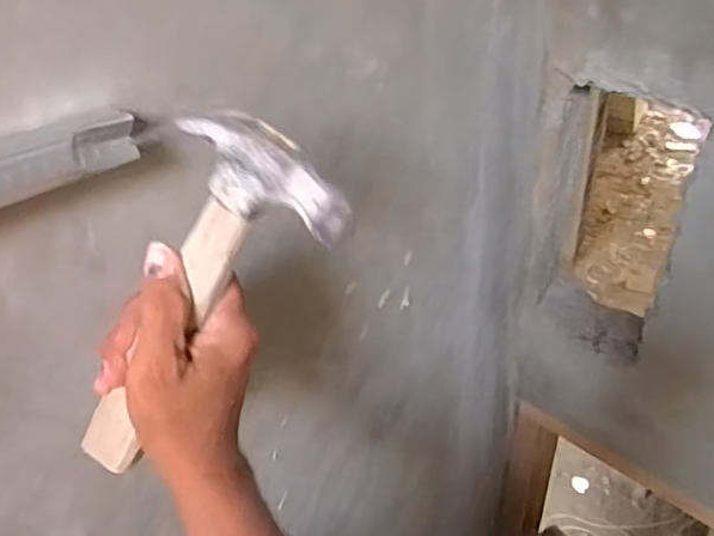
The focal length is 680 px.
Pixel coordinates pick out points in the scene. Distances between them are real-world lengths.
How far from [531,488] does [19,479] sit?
115.2 cm

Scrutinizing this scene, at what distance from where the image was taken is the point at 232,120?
34.8cm

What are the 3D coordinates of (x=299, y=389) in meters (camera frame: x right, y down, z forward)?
(-0.058, 0.124, 0.694)

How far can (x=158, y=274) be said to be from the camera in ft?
1.228

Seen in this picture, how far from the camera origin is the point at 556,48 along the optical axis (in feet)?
2.446

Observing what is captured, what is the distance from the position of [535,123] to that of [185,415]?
595 millimetres

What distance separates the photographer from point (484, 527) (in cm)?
140.6

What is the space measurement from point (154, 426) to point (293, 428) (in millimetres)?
357

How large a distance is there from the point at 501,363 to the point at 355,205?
55.4 cm

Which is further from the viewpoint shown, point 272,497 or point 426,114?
point 272,497

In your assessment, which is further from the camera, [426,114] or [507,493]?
[507,493]

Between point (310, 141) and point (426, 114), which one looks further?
point (426, 114)

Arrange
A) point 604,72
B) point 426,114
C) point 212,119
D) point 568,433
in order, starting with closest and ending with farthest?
1. point 212,119
2. point 426,114
3. point 604,72
4. point 568,433

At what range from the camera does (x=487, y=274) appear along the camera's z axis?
933 mm

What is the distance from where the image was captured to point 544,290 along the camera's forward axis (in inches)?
41.35

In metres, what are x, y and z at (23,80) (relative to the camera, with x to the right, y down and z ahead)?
(-0.179, -0.100, 0.369)

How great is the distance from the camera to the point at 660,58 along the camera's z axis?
26.45 inches

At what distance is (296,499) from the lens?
785mm

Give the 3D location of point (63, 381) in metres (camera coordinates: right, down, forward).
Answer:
(-0.201, 0.078, 0.471)

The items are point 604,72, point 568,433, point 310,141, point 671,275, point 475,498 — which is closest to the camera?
point 310,141

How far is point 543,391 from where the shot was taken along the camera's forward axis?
116.5 centimetres

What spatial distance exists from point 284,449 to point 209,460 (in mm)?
345

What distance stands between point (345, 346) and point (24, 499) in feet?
1.079
